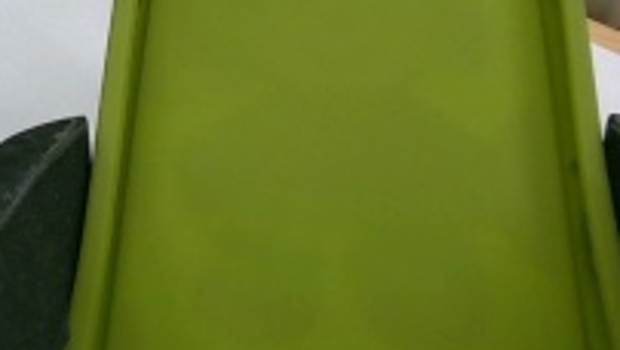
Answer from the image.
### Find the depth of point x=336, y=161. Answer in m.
0.09 m.

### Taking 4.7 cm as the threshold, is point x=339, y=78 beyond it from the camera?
Yes.

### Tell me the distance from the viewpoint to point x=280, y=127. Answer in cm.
9 cm.

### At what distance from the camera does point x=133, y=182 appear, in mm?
88 mm.

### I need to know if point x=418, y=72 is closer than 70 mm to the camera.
No.

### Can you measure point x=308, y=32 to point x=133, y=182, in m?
0.03 m.

